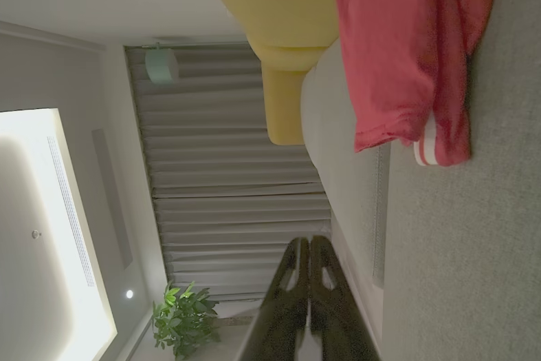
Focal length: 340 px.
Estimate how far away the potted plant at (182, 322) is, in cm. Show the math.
Actual size ≈ 69.0 cm
Endpoints: (155, 345), (210, 300)
Size in pixels = √((210 - 155)² + (345 - 300)²) = 71 px
Depth = focal length · actual size / size in pixels = 340 · 69.0 / 71 = 330.4 cm
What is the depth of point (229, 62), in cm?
338.0
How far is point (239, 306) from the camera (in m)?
4.281
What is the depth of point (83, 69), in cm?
302.3
